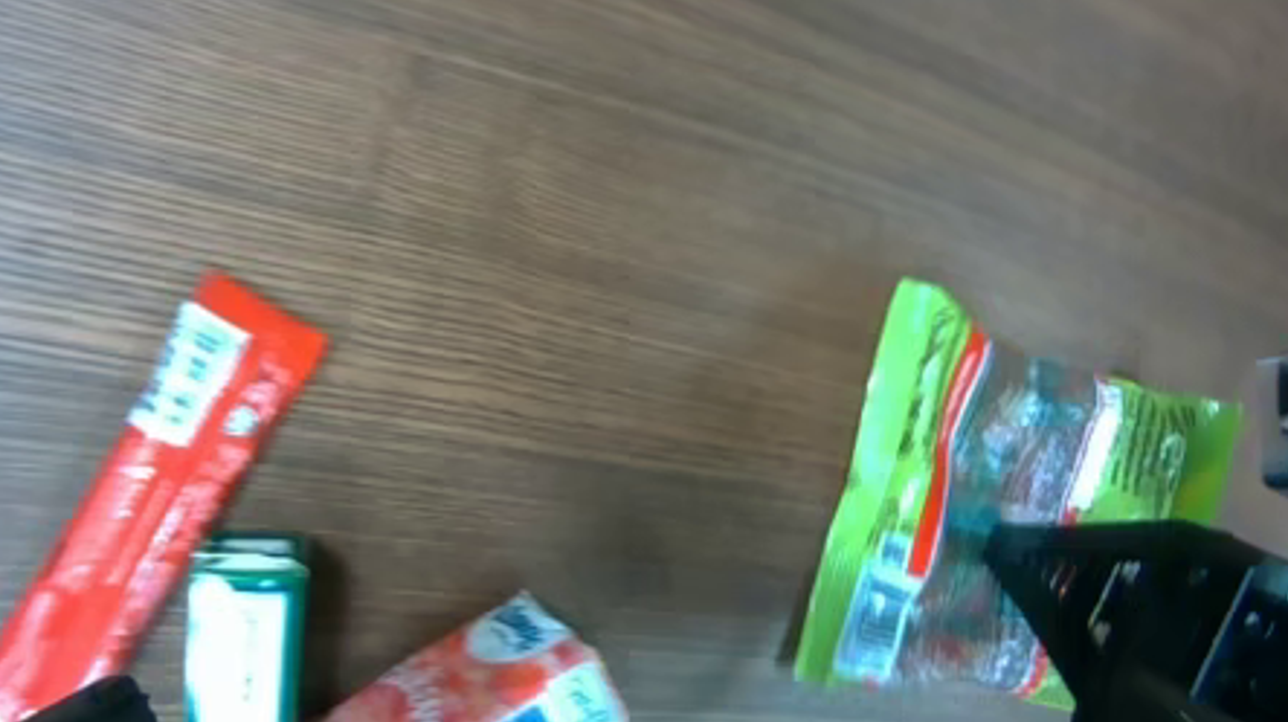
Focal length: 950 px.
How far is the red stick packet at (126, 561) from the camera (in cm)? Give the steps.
Real size ≈ 2.9 cm
Edges: (69, 526), (172, 590)
Size in the image = √((172 − 69)² + (590 − 526)²) = 121 px
Distance = focal length × real size / size in the image = 950 × 2.9 / 121 = 22.8 cm
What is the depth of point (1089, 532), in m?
0.293
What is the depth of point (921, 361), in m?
0.340
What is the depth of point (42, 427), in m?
0.228
